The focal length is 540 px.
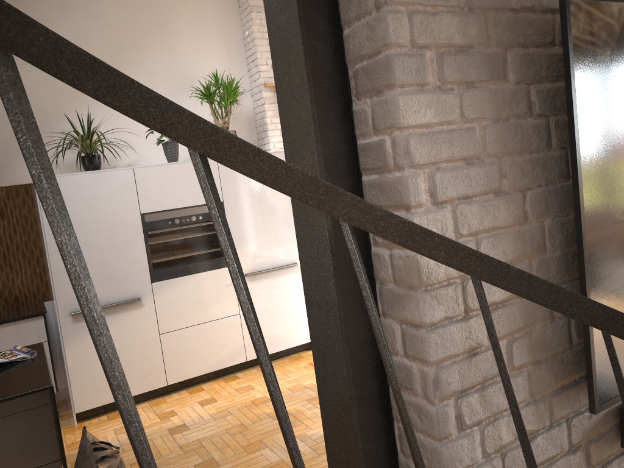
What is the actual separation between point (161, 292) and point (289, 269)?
1230mm

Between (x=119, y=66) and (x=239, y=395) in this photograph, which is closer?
(x=239, y=395)

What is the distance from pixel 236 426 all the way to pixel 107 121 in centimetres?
308

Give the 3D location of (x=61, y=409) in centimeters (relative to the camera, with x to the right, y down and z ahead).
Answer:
(-218, 173, 471)

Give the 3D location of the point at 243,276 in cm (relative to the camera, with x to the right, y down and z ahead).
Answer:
(-10, 9, 77)

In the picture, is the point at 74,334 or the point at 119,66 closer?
the point at 74,334

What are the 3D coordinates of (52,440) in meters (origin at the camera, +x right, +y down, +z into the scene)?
(-1.35, 1.20, 2.82)

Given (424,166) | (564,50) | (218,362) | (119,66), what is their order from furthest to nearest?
(119,66) → (218,362) → (564,50) → (424,166)

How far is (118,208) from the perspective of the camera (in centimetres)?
448

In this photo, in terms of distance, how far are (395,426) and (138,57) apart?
5.03m

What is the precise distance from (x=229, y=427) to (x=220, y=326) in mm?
1136

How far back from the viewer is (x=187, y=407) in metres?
4.38

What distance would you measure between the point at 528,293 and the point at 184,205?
4.11 meters

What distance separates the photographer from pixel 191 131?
0.70 meters

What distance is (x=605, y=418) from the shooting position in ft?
3.99

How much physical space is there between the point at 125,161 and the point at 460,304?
188 inches

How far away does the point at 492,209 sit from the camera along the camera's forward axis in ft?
3.45

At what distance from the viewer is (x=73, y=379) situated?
430 cm

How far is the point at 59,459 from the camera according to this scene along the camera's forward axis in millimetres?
2831

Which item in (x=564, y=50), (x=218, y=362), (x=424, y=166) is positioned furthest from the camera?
(x=218, y=362)

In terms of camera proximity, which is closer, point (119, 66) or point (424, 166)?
point (424, 166)

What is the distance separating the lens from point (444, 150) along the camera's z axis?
3.26ft

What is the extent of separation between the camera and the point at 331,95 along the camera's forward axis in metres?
1.07
